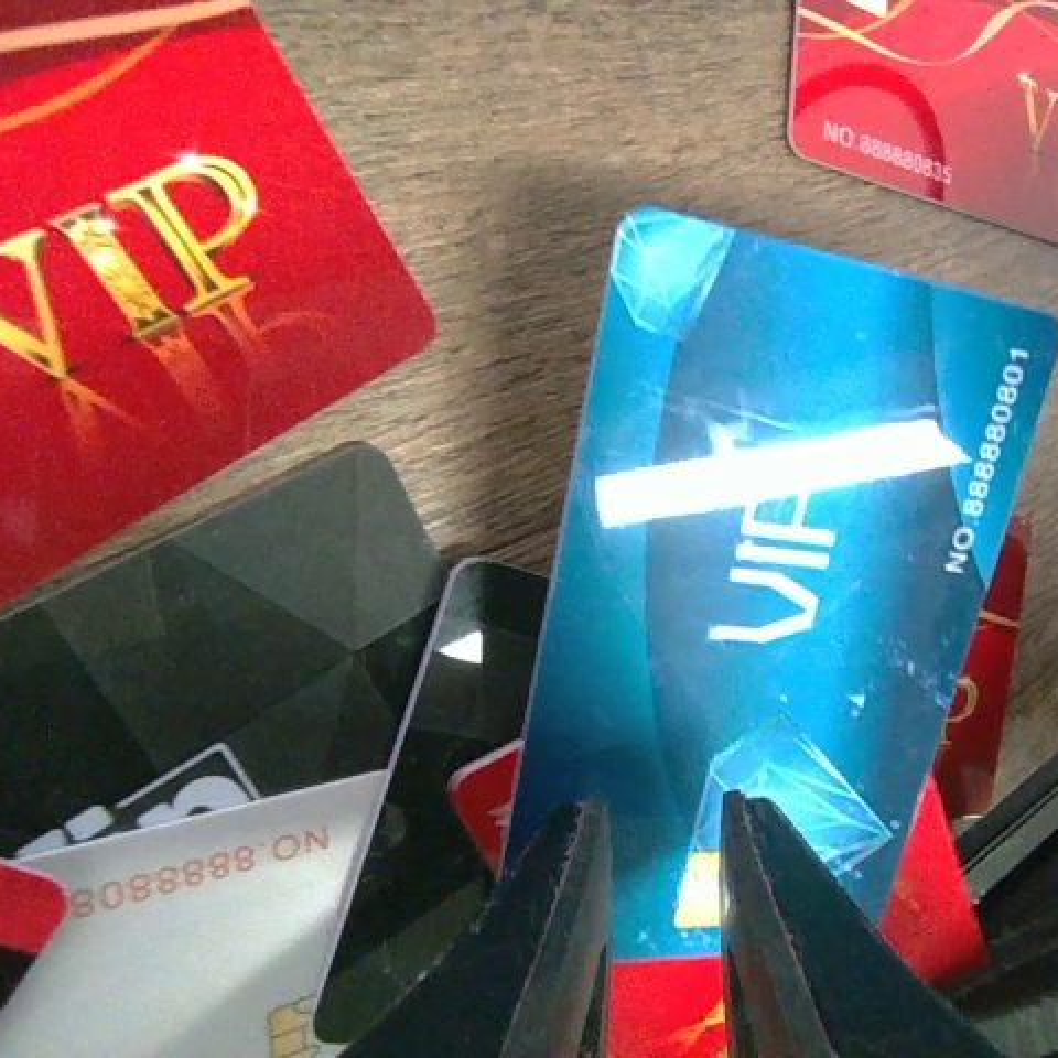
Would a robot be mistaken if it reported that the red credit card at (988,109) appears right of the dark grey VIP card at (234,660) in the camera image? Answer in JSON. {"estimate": "no"}
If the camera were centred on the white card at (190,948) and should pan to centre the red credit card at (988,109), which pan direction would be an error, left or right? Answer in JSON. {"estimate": "left"}
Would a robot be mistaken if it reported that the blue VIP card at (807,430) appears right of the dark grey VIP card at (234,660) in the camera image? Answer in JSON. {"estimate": "no"}
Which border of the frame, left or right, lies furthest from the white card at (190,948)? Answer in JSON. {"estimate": "right"}
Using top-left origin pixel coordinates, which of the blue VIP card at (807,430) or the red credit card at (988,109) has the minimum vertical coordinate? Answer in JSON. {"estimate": "the red credit card"}
